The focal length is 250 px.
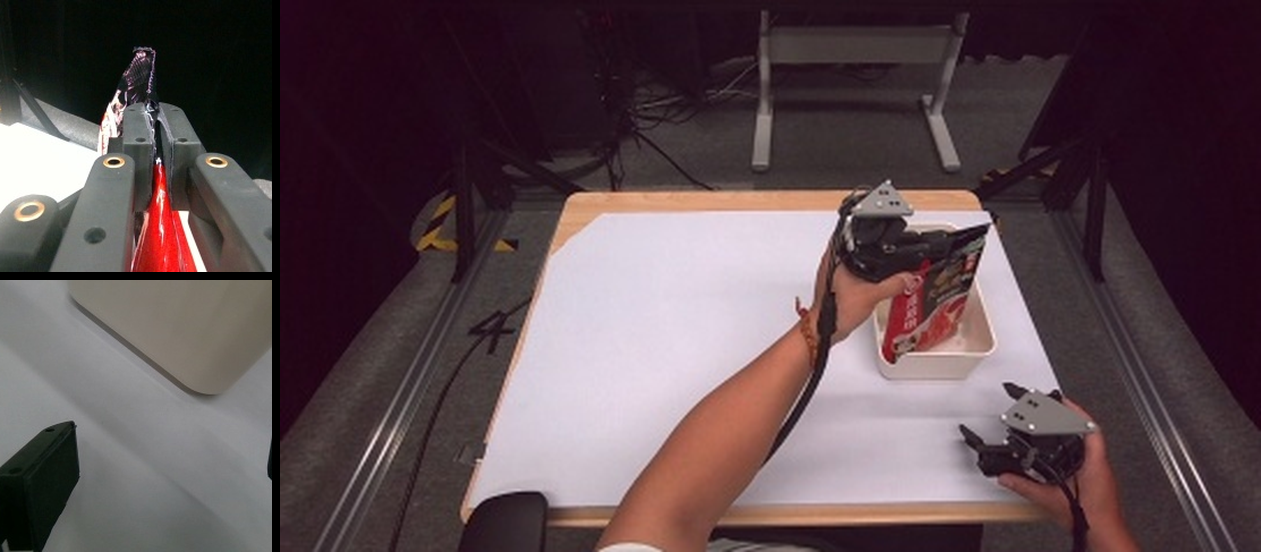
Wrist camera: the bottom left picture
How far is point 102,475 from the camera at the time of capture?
0.377 ft

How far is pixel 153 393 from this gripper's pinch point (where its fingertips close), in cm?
4.2

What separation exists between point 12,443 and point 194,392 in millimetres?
107

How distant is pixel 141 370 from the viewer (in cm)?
15.5

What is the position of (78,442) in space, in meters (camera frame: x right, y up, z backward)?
(-0.027, -0.013, -0.120)

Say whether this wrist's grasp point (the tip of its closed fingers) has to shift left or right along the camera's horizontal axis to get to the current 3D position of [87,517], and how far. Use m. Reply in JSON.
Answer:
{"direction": "left", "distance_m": 0.036}

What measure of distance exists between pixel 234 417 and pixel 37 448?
0.411 feet

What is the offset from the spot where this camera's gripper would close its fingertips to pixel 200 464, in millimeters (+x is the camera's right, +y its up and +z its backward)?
(18, -20, -20)

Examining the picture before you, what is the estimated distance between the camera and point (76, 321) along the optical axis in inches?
6.36

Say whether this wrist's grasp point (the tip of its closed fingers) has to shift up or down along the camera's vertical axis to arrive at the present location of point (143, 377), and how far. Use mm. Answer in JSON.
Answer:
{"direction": "up", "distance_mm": 31}

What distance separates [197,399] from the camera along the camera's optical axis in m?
0.156

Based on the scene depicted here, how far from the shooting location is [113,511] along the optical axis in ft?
0.354

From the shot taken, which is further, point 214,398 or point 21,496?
point 214,398

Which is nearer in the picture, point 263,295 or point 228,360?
point 263,295

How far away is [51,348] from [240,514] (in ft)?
0.452

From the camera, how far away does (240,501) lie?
0.417 feet

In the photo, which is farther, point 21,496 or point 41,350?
point 41,350

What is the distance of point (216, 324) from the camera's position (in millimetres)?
109

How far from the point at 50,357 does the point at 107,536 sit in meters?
0.098

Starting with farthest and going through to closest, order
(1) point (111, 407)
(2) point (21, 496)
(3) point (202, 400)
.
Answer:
(3) point (202, 400), (1) point (111, 407), (2) point (21, 496)

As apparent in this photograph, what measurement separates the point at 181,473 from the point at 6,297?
0.486 ft

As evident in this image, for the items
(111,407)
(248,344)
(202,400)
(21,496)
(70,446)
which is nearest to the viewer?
(21,496)

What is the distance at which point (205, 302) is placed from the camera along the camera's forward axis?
10.5 centimetres

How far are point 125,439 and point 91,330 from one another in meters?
0.079

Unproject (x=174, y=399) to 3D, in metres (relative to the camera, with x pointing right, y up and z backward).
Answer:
(0.024, 0.010, -0.151)

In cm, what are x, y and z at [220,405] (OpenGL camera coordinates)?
(5.6, 0.7, -15.9)

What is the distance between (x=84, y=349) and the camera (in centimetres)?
15.1
